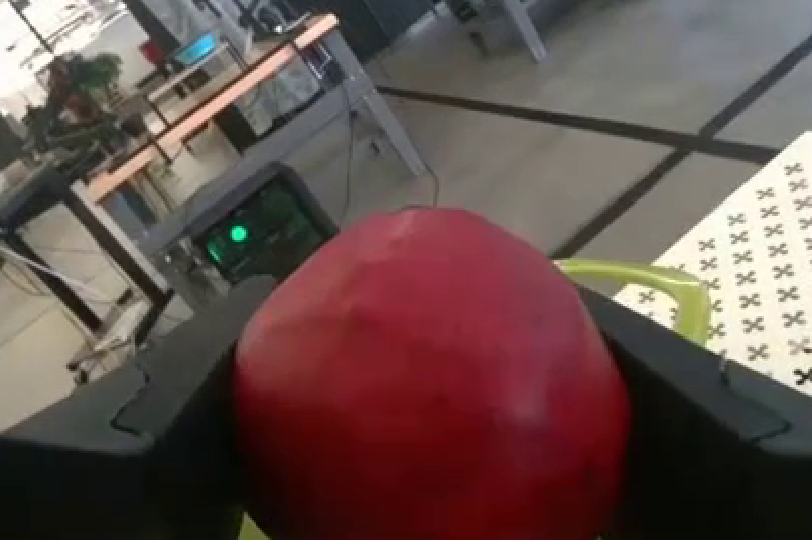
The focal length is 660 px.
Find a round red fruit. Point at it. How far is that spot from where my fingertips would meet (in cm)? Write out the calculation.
Where the fingertips would meet: pixel (417, 305), depth ≈ 11.0 cm
Round red fruit: pixel (424, 367), depth ≈ 6.6 cm
Ahead = object depth − fingertip depth = 6.6 − 11.0 = -4.4 cm
Right of the fingertips ≈ -0.3 cm
Down from the fingertips ≈ -0.1 cm
Distance = √(ahead² + right² + down²) = √((-4.4)² + (-0.3)² + (-0.1)²) = 4.4 cm
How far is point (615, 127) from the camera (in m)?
2.482
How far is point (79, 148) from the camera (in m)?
3.032
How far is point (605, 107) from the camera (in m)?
2.640
